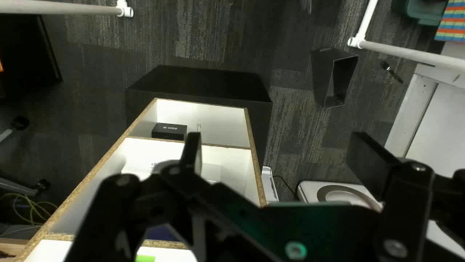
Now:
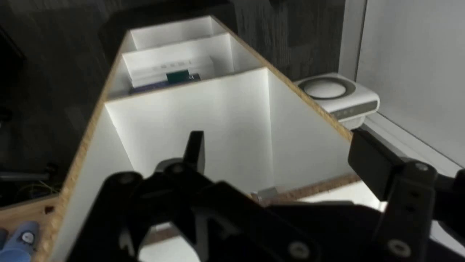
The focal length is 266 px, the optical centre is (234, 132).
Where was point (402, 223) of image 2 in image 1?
on the gripper
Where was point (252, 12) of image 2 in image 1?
[294, 102]
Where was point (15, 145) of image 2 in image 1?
[19, 152]
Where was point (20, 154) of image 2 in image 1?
[20, 162]
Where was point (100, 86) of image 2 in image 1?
[118, 125]
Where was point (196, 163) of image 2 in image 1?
on the gripper
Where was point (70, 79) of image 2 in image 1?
[93, 110]
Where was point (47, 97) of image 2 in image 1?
[66, 119]
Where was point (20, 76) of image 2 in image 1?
[49, 93]
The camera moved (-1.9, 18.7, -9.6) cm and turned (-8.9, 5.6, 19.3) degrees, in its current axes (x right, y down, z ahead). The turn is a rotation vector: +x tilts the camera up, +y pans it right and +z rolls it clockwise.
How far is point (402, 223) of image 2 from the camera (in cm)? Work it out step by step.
Same point in image 1: it moves with the camera, so can't triangulate
Depth ≈ 7.5 cm
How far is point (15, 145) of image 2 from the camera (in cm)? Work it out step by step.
Same point in image 1: (19, 152)
Lens distortion: small
Corrected for the turn = (19, 152) rotated by (8.9, -5.6, -19.3) degrees = (-8, 190)
Disparity in y = 190 - 145 = 45 px
Pixels from centre = 190 - 132 = 58 px
Depth = (focal length · move down - pixels from centre · move ahead) / disparity = (266 · 18.7 - 58 · (-9.6)) / 45 = (4974.2 - (-556.8)) / 45 = 5531 / 45 = 122.9 cm
